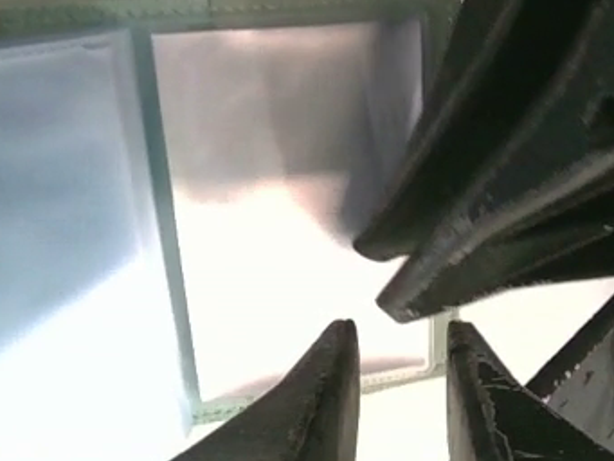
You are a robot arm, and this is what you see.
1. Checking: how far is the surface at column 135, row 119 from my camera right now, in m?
The camera is 0.172 metres from the surface at column 135, row 119.
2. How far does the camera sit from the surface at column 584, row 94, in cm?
Estimated at 11.5 centimetres.
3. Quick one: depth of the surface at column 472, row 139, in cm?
Roughly 15.3 centimetres from the viewpoint.
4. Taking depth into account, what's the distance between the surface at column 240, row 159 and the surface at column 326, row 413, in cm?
About 9.3 centimetres, straight-line.
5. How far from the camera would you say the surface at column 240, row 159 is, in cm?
18.0 centimetres from the camera.
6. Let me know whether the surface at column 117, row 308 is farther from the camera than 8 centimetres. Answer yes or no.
Yes.
